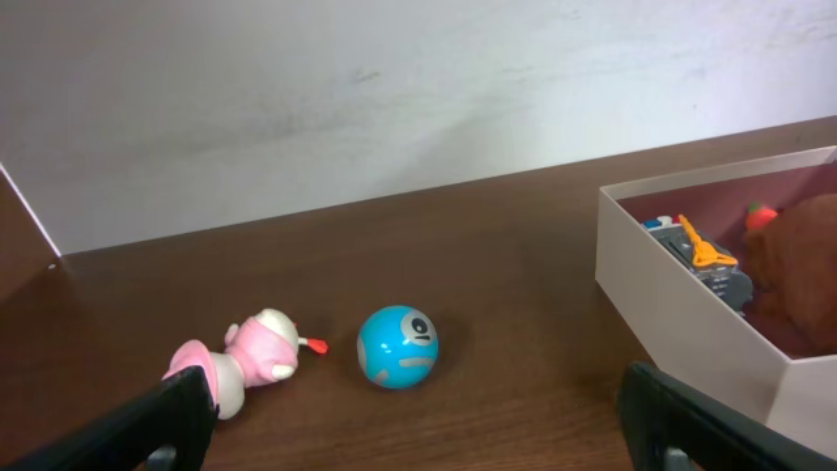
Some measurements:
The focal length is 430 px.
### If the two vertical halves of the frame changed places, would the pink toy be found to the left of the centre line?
No

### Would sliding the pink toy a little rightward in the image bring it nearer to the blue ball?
Yes

